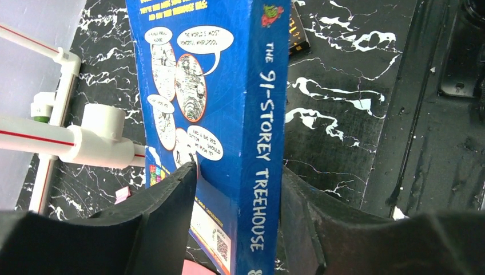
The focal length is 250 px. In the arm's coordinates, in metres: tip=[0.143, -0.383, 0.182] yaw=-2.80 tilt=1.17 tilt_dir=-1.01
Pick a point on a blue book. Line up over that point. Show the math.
Blue book: at (211, 43)
Where the gripper would land: (234, 169)
Error right in the image ≈ 0.011 m (as if seen from straight overhead; perspective puts the point's pixel left of the landing spot)
Error up in the image ≈ 0.053 m
Image right, in the arm's axes = (cos(yaw), sin(yaw)) = (cos(-2.80), sin(-2.80)) = (-0.942, -0.335)
Image up, in the arm's axes = (-sin(yaw), cos(yaw)) = (0.335, -0.942)
Move = error right × image right + error up × image up = 0.011 × (-0.942, -0.335) + 0.053 × (0.335, -0.942) = (0.007, -0.054) m
Goal = tip + move = (0.143, -0.383) + (0.007, -0.054) = (0.150, -0.437) m
Distance to move = √(0.007² + (-0.054)²) = 0.054 m
Already lined up (within 0.02 m)? 0.054 ≥ 0.02, so no
